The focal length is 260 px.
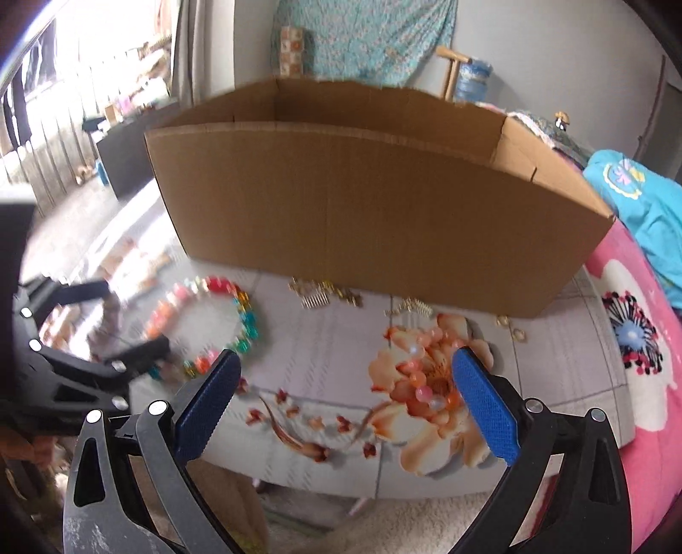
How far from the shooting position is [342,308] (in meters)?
0.193

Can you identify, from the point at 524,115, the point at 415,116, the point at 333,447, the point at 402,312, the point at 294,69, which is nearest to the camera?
the point at 333,447

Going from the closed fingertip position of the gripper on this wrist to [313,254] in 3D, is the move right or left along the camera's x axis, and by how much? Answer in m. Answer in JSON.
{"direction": "left", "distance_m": 0.026}

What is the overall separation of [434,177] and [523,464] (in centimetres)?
12.4

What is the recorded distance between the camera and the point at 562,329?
0.186 metres

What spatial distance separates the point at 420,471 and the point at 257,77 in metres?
2.049

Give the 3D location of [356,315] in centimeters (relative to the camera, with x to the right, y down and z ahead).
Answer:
(0.6, 2.6, 19.0)

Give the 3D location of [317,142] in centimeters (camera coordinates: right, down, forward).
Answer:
(-1.5, -6.8, 11.6)

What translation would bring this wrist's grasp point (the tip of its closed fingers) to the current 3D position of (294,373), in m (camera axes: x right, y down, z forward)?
(-0.036, 0.024, 0.031)

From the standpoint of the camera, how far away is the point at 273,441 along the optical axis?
0.431 feet

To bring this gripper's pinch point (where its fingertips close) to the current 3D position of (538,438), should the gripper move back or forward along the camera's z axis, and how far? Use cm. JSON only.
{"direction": "back", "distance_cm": 8.1}

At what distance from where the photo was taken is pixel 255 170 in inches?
5.31

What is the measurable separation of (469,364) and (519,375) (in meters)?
0.114

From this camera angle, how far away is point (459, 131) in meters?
0.240

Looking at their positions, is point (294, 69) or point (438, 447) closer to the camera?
point (438, 447)

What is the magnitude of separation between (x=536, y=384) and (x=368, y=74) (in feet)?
6.464

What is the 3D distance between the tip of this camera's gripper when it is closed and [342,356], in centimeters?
4.4

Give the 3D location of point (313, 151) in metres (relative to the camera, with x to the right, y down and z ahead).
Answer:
(-0.018, -0.065, 0.121)

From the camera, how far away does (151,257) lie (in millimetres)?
210

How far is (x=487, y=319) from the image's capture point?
0.195 m

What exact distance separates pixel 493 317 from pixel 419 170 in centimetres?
14.5

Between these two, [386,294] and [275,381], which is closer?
[275,381]

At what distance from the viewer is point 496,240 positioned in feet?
0.461

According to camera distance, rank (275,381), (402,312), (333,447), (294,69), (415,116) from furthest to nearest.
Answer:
(294,69) > (415,116) > (402,312) > (275,381) > (333,447)

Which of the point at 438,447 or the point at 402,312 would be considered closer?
the point at 438,447

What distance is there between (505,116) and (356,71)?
1.875m

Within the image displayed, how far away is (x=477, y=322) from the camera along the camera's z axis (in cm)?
19.3
